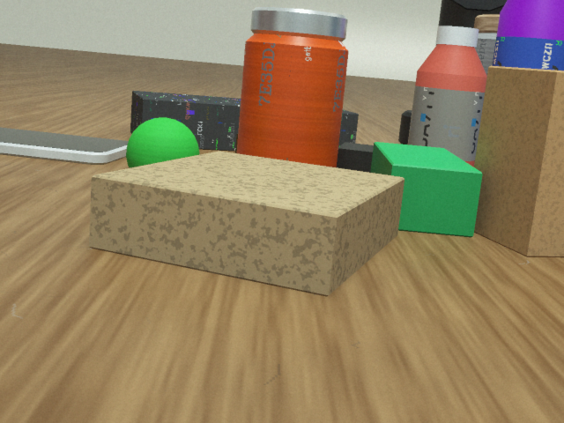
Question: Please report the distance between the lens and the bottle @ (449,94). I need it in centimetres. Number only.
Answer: 53.4

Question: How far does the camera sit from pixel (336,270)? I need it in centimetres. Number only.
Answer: 25.3

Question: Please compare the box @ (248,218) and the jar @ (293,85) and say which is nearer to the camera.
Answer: box

